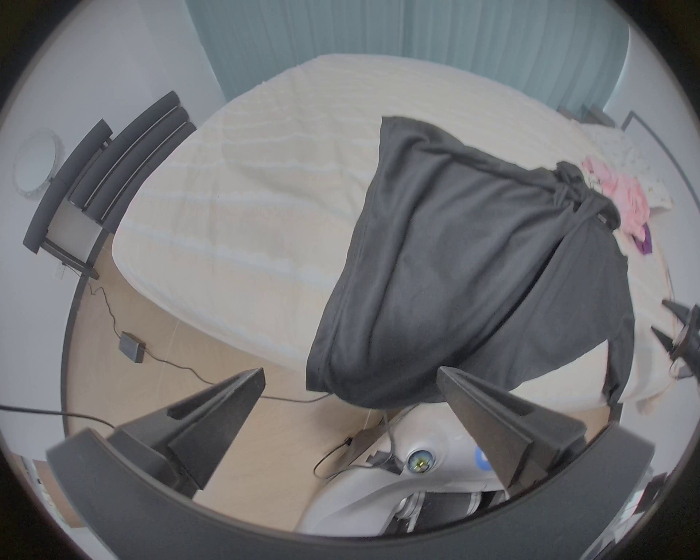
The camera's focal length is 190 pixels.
In this picture, how far from the camera is the spot at pixel [233, 401]?
Answer:
6.5 cm
How much distance separates the camera from the spot at pixel [246, 240]?
Answer:
19.5 cm
Is the spot at pixel [479, 329] nearer the camera than the spot at pixel [489, 223], or is it the reverse?
Answer:
the spot at pixel [479, 329]
Distance of the spot at pixel [301, 334] from the lens?
Answer:
16.4 cm
I want to know how far the spot at pixel [479, 329] is from the spot at pixel [246, 240].
Answer:
25.1 cm
I'd like the distance from the camera to the spot at pixel [404, 139].
Answer:
23.5 cm
